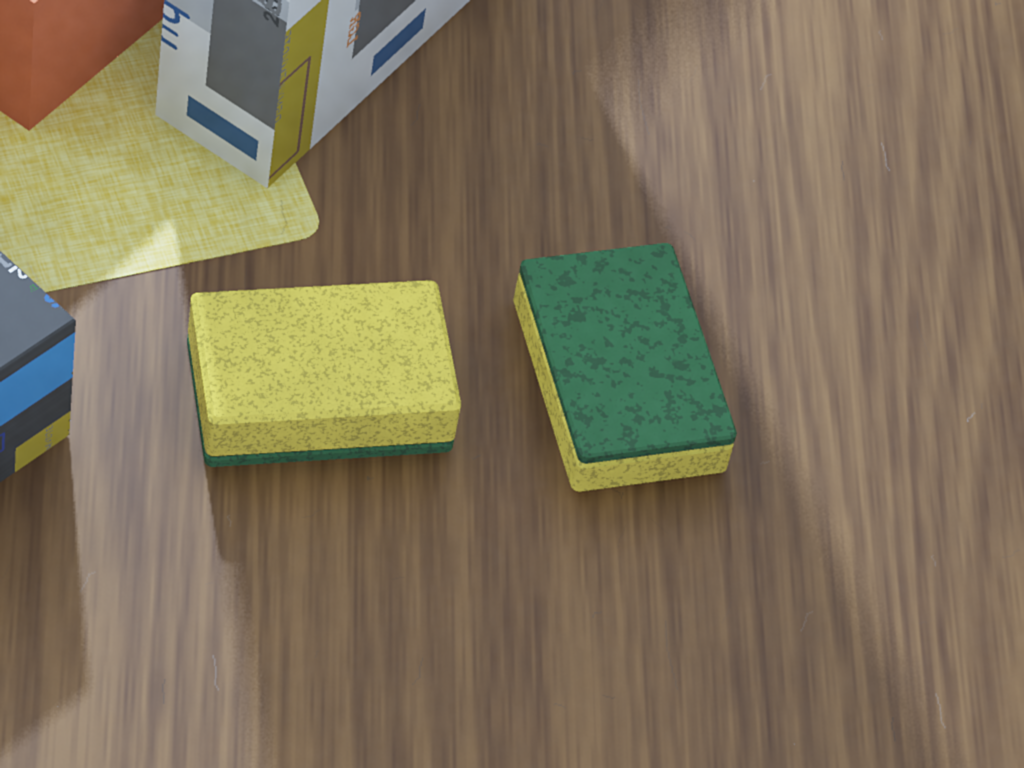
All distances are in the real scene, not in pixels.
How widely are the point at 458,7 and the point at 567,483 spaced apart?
0.238 metres

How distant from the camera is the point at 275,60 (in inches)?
57.78

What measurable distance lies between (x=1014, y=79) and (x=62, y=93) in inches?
15.60

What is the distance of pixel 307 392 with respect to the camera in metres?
1.432

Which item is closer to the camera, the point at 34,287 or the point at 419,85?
the point at 34,287

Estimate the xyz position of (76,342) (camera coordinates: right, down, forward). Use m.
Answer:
(-0.166, -0.016, 1.470)

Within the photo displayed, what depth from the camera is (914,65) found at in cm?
161.0

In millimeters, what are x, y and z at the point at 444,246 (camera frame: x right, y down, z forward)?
(-27, -54, 1521)

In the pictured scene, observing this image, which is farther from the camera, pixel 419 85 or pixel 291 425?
pixel 419 85

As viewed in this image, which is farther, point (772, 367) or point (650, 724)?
point (772, 367)

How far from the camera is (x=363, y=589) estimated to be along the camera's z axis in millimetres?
1419

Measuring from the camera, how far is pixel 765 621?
1.432m

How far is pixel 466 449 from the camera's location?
1463 mm

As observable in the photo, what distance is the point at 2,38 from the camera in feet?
4.917

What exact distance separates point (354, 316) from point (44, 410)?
12.4cm

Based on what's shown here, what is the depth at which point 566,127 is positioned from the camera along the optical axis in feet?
5.137

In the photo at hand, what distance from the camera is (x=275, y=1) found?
144.4 centimetres

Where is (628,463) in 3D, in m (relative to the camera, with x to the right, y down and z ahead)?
(0.044, 0.030, 1.448)

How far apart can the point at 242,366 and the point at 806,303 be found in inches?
9.30

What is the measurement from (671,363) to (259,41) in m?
0.199

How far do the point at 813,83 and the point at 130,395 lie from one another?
1.079ft
